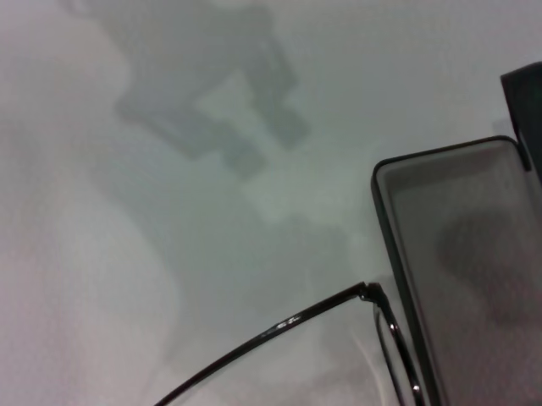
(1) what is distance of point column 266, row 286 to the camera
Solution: 23.3 centimetres
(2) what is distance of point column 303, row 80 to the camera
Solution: 26.9 centimetres
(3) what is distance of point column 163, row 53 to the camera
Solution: 27.9 centimetres
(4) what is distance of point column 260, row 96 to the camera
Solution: 26.7 centimetres
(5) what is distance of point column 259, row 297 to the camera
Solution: 23.1 centimetres
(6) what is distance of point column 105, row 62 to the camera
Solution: 27.9 centimetres
